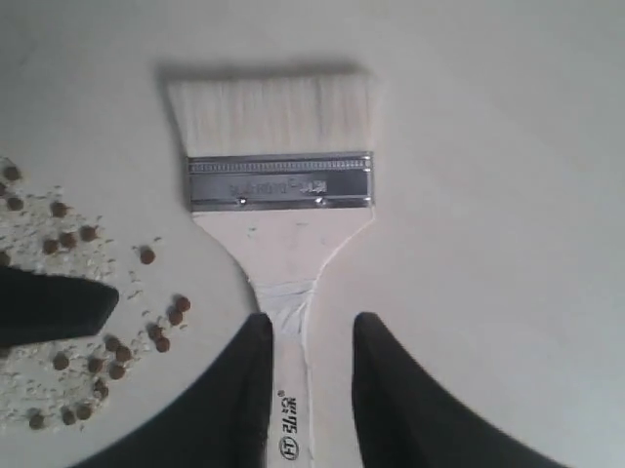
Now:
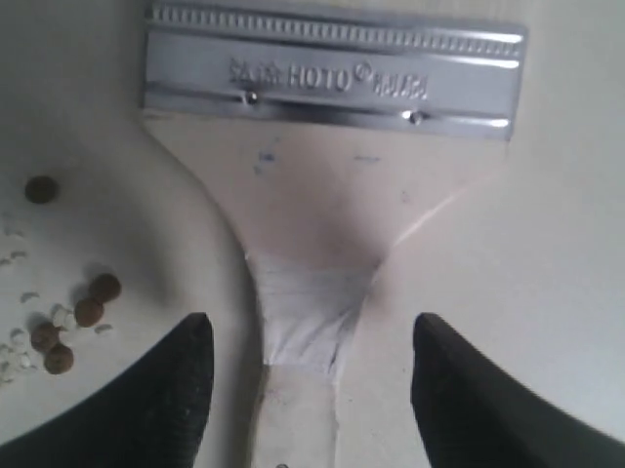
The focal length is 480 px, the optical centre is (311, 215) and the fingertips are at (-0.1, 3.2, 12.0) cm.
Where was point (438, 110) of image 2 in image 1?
[333, 196]
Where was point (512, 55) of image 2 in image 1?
[366, 165]
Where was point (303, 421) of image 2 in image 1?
[286, 364]
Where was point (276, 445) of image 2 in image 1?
[275, 380]
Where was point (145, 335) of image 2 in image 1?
[204, 328]
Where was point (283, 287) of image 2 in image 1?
[269, 294]
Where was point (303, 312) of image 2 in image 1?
[280, 306]
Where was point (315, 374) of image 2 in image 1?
[291, 339]
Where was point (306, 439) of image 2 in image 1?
[289, 374]
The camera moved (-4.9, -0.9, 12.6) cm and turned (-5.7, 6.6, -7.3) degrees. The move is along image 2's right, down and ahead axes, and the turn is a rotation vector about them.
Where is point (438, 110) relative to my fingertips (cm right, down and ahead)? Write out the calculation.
Same point in image 1: (333, 196)
Lens distortion: small
With the camera's turn undone = (333, 196) rotated by (5.7, -6.6, 7.3) degrees = (283, 147)
Parallax in x = 283 − 438 = -155 px
Pixels from centre = 283 − 311 = -28 px
Depth = (focal length × move right − pixels from centre × move ahead) / parallax = (480 × (-4.9) − (-28) × 12.6) / (-155) = (-2352 − (-352.8)) / (-155) = -1999.2 / (-155) = 12.9 cm
Right of the camera = (x − centre x) × depth / focal length = (438 − 311) × 12.9 / 480 = 3.4 cm
Down from the camera = (y − centre y) × depth / focal length = (110 − 215) × 12.9 / 480 = -2.8 cm
Offset = (right, down, depth) − fingertips = (3.4, -2.8, 12.9) − (-0.1, 3.2, 12.0) = (3.5, -6.0, 0.9) cm
Would the fingertips close on that exact spot? no
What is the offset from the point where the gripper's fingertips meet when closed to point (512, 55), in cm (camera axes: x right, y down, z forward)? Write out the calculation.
Same point in image 1: (366, 165)
Lens distortion: small
With the camera's turn undone = (366, 165) rotated by (5.7, -6.6, 7.3) degrees = (320, 121)
Parallax in x = 320 − 512 = -192 px
Pixels from centre = 320 − 311 = 9 px
Depth = (focal length × move right − pixels from centre × move ahead) / parallax = (480 × (-4.9) − 9 × 12.6) / (-192) = (-2352 − 113.4) / (-192) = -2465.4 / (-192) = 12.8 cm
Right of the camera = (x − centre x) × depth / focal length = (512 − 311) × 12.8 / 480 = 5.4 cm
Down from the camera = (y − centre y) × depth / focal length = (55 − 215) × 12.8 / 480 = -4.3 cm
Offset = (right, down, depth) − fingertips = (5.4, -4.3, 12.8) − (-0.1, 3.2, 12.0) = (5.5, -7.5, 0.8) cm
Would the fingertips close on that exact spot? no
